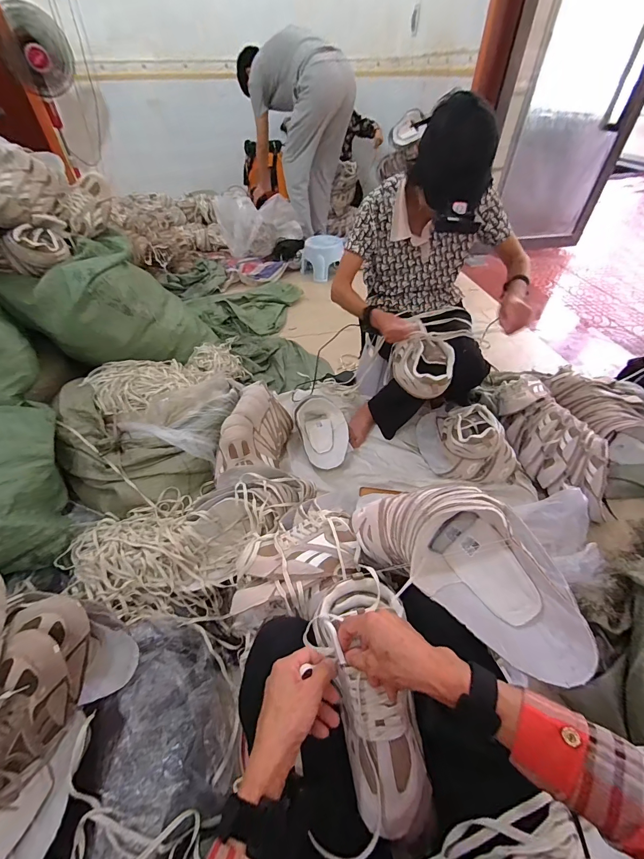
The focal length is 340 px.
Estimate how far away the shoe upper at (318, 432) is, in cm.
117.1
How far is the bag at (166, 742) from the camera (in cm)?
63.1
